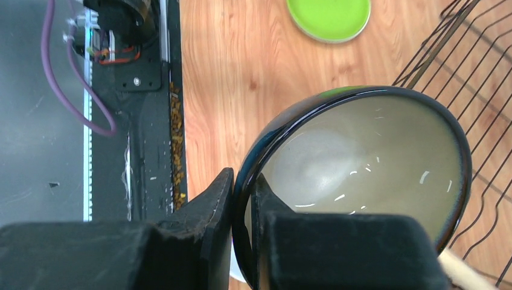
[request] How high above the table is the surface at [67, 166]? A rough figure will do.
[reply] approximately 0 mm
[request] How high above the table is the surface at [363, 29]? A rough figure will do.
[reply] approximately 19 mm
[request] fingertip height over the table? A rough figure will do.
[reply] approximately 262 mm
